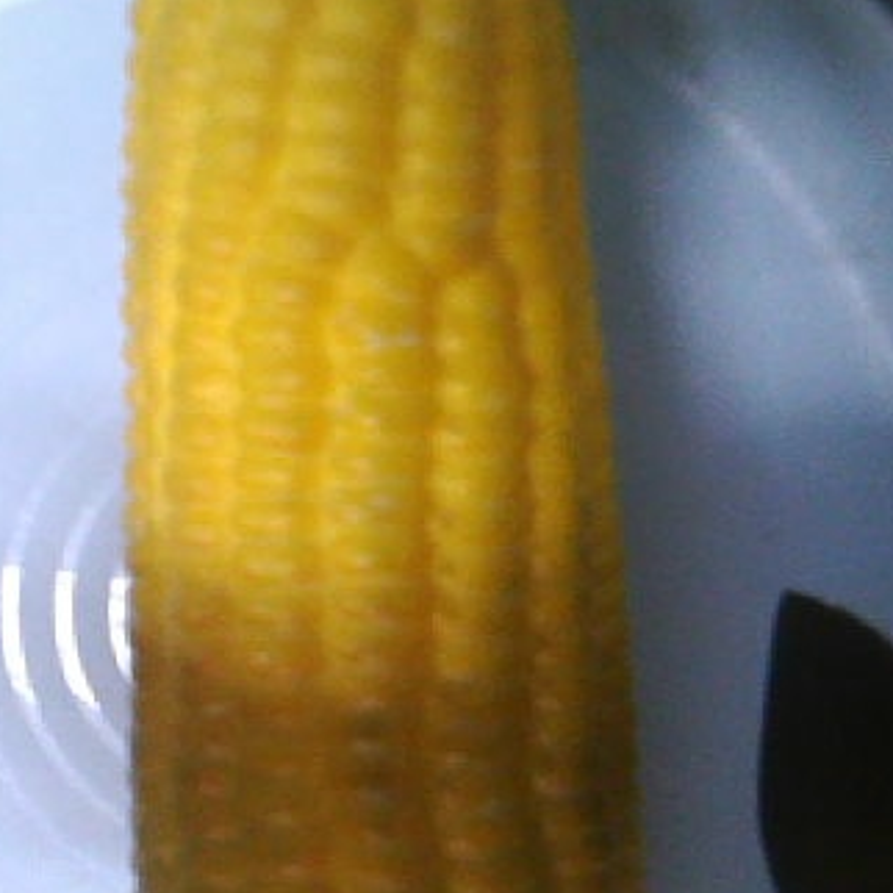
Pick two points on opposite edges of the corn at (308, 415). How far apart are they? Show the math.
Actual size ≈ 4.2 cm
Edges: (131, 419), (605, 409)
Apparent size = √((605 - 131)² + (419 - 409)²) = 474 px
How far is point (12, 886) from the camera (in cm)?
16.9
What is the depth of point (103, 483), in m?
0.166
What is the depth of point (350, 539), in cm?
10.8
